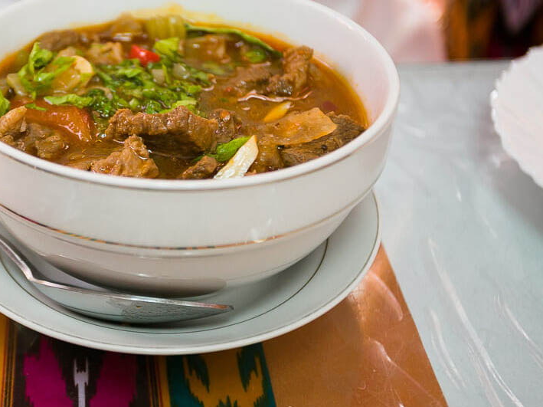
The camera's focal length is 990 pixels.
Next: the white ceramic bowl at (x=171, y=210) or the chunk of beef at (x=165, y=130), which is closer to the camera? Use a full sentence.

From the camera's viewpoint, the closer of the white ceramic bowl at (x=171, y=210) and the chunk of beef at (x=165, y=130) is the white ceramic bowl.

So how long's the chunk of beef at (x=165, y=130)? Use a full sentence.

The span of the chunk of beef at (x=165, y=130) along its longest direction is 1.6 inches.

